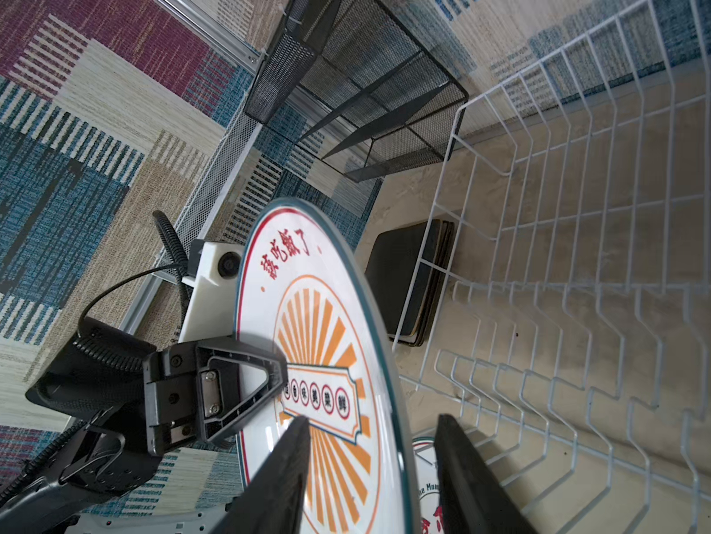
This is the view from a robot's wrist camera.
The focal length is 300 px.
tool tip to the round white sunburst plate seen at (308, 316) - 8 centimeters.
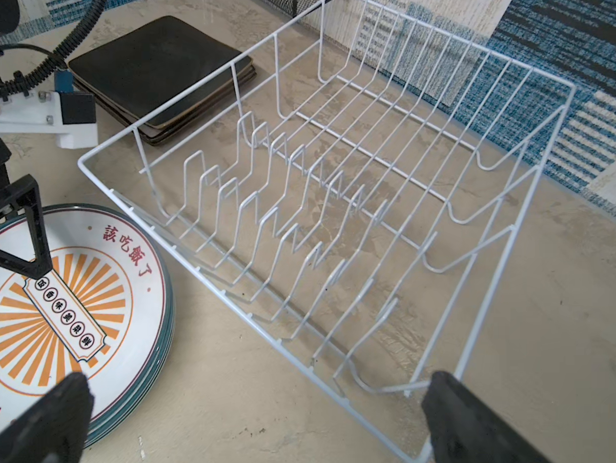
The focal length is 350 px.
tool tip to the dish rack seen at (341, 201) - 36 centimeters.
